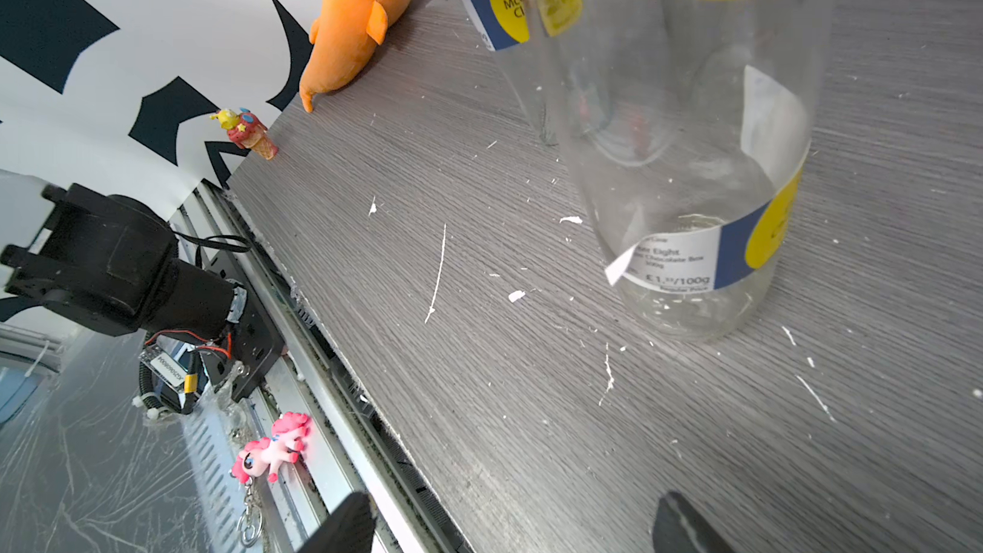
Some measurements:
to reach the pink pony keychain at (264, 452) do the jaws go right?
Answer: no
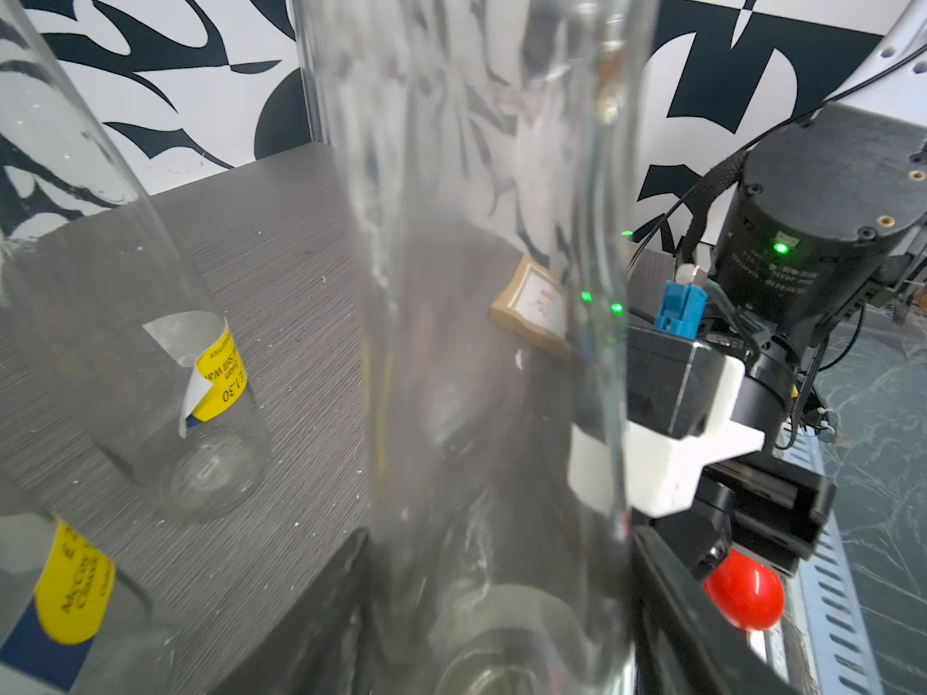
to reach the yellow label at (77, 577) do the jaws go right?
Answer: no
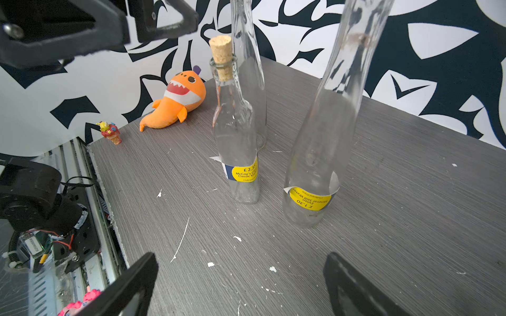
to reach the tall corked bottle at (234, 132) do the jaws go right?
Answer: no
